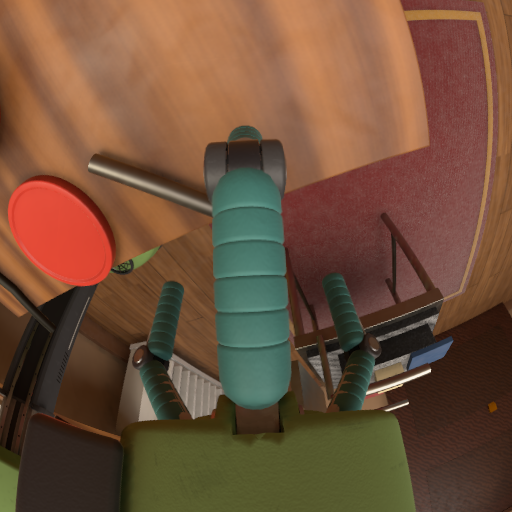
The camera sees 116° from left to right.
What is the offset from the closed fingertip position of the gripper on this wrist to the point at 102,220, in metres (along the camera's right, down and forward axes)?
(-0.101, -0.020, 0.016)

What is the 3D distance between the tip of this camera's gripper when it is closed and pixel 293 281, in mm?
910

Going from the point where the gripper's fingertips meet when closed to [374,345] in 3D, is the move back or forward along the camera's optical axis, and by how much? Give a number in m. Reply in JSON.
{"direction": "back", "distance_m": 0.020}

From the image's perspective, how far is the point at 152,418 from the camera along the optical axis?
1308 mm

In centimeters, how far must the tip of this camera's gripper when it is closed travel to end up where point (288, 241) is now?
103.4

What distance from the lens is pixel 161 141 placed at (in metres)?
0.122

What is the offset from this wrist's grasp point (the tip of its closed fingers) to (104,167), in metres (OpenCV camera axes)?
(-0.082, -0.045, -0.015)

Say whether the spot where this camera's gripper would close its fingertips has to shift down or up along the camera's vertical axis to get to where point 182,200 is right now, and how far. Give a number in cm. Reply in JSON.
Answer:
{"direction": "up", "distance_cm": 2.7}

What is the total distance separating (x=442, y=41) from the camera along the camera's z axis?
51.1cm

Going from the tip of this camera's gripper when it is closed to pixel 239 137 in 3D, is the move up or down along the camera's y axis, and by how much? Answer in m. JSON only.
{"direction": "up", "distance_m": 0.033}

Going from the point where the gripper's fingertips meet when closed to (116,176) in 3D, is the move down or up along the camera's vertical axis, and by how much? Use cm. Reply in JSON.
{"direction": "up", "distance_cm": 4.0}

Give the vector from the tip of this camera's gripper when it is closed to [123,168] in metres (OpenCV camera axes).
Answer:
(-0.071, -0.044, -0.011)

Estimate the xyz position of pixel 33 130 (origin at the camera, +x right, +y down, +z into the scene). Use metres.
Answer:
(-0.141, -0.079, 0.102)

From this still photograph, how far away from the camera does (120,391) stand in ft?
5.550

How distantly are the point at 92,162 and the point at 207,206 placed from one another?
0.073m

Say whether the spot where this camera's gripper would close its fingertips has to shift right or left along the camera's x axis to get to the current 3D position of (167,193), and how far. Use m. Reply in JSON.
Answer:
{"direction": "left", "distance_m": 0.046}

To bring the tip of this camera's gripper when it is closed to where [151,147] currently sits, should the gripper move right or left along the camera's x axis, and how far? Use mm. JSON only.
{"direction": "left", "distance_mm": 55}

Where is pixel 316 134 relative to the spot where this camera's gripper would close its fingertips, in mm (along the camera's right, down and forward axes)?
(35, -62, -9)
